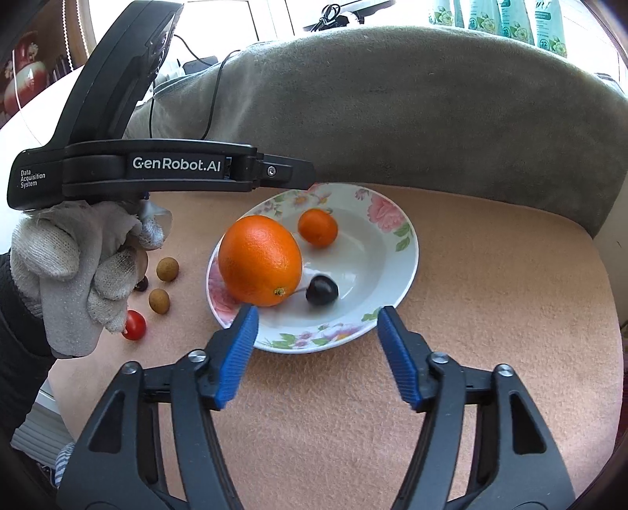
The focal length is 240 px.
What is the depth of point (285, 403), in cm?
13.8
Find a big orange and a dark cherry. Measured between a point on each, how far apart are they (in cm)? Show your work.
Big orange: at (260, 264), depth ≈ 15.9 cm
Dark cherry: at (321, 293), depth ≈ 17.2 cm
Offset in the image plane ≈ 4.6 cm
Depth offset = 17.2 − 15.9 = 1.3 cm
Distance = √(offset in the image plane² + depth offset²) = √(4.6² + 1.3²) = 4.8 cm
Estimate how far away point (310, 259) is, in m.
0.22
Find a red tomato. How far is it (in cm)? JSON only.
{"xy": [136, 325], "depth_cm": 18.9}
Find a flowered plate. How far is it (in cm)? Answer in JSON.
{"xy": [371, 261], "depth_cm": 19.5}
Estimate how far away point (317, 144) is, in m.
0.24
